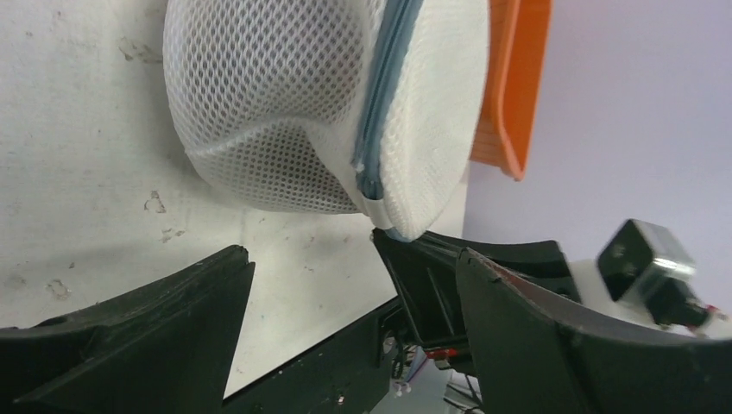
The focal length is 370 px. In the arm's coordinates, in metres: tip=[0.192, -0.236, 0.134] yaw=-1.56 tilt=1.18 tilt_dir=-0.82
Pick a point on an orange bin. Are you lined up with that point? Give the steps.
Orange bin: pixel (496, 138)
Going straight down, the gripper lands at: (161, 216)
Gap right in the picture: about 0.374 m
Gap up in the picture: about 0.039 m
Picture right, in the arm's axes = (cos(yaw), sin(yaw)) = (cos(-1.56), sin(-1.56)) = (0.011, -1.000)
Picture up, in the arm's axes = (-sin(yaw), cos(yaw)) = (1.000, 0.011)
Move = gap right * picture right + gap up * picture up = 0.374 * (0.011, -1.000) + 0.039 * (1.000, 0.011) = (0.043, -0.374) m
Target = tip + move = (0.192, -0.236) + (0.043, -0.374) = (0.235, -0.610) m
Length of the move = sqrt(0.043^2 + (-0.374)^2) = 0.376 m
Lined up (within 0.02 m)? 0.376 >= 0.02, so no
